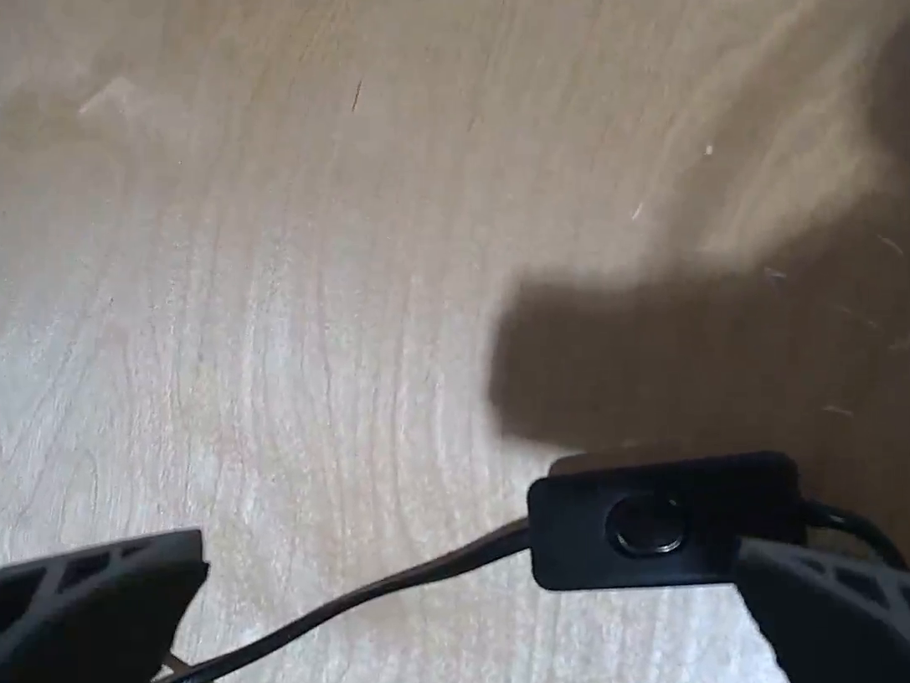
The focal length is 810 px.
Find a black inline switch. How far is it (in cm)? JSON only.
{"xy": [661, 523], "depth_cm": 16.8}
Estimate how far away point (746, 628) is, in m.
0.171
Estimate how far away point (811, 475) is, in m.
0.168
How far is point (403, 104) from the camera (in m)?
0.237
